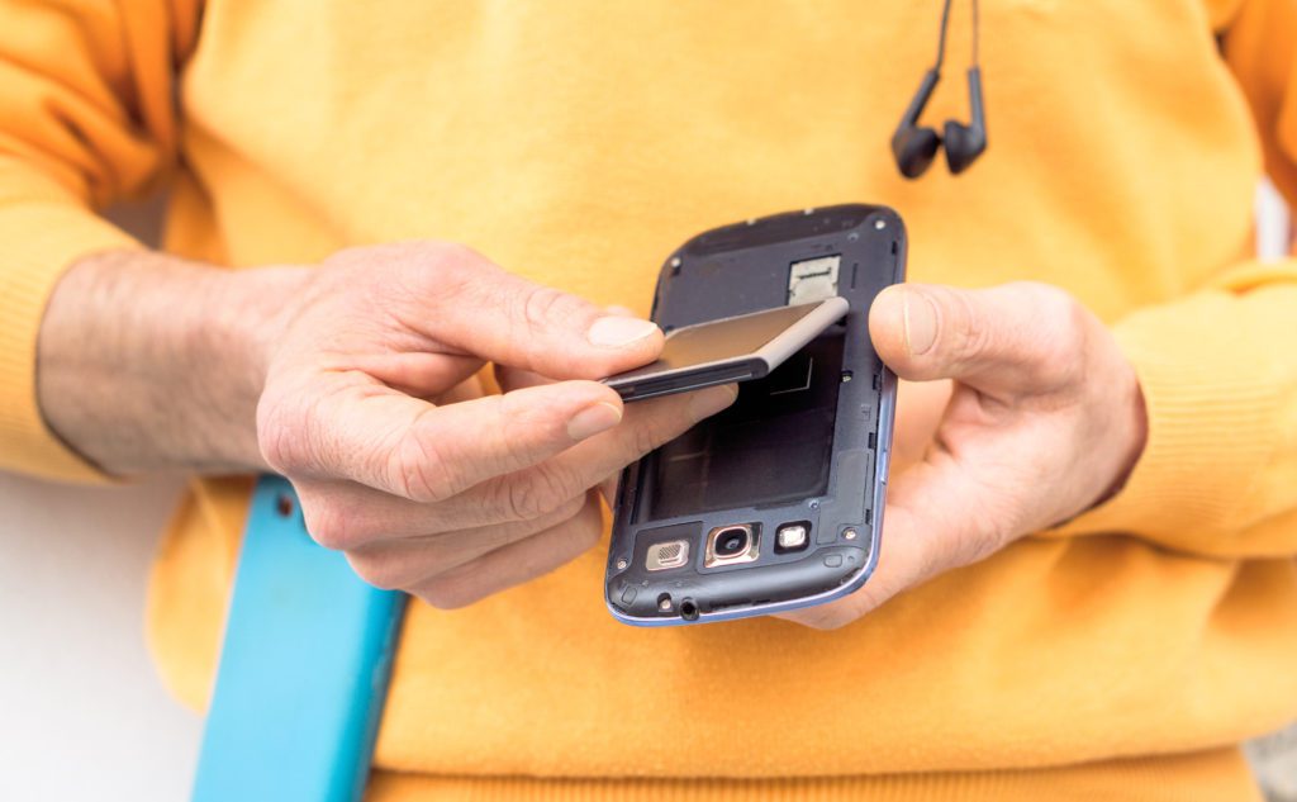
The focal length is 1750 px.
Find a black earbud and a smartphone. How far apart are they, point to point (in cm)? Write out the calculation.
Black earbud: at (915, 136), depth ≈ 55.9 cm
Smartphone: at (773, 439), depth ≈ 50.1 cm
Offset in the image plane ≈ 10.8 cm
Depth offset = 55.9 − 50.1 = 5.8 cm
Total distance = √(offset in the image plane² + depth offset²) = √(10.8² + 5.8²) = 12.3 cm
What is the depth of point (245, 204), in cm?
62.4
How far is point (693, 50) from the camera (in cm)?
56.7
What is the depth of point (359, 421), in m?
0.460
